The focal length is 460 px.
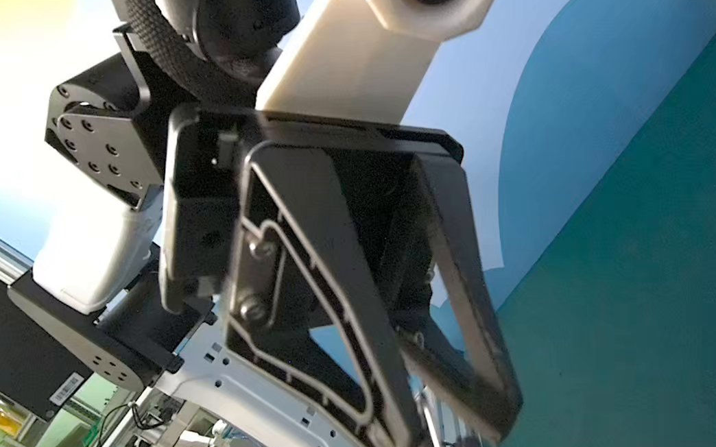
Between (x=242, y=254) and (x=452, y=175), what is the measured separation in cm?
7.2

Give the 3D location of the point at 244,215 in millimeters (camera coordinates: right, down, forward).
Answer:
(-32, -3, 144)

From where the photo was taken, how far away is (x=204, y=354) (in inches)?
17.72

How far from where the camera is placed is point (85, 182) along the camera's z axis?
29.7cm

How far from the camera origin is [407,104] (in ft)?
0.53

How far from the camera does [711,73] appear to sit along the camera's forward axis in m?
0.54

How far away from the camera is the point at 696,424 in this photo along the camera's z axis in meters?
0.31

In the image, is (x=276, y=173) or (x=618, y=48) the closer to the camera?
(x=276, y=173)

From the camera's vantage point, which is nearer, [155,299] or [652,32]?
[155,299]

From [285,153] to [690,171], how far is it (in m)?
0.53

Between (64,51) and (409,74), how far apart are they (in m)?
0.77

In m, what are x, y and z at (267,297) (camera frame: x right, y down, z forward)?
(-0.026, 0.021, 0.150)

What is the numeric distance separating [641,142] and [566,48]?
177mm

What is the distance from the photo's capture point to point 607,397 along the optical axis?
0.41 meters

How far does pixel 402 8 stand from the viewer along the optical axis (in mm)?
127

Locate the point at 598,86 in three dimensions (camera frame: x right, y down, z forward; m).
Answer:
(0.376, -0.202, 0.656)

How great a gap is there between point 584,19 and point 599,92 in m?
0.11

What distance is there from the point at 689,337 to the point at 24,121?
3.001 feet

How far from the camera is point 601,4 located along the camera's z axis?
634 mm

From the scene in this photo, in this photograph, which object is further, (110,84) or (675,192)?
(675,192)

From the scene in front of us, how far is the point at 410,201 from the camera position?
0.16m

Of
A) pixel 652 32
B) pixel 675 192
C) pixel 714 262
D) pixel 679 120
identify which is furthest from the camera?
pixel 652 32

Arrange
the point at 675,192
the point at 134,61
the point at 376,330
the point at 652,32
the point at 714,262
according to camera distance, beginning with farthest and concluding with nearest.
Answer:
the point at 652,32 > the point at 675,192 > the point at 714,262 > the point at 134,61 > the point at 376,330
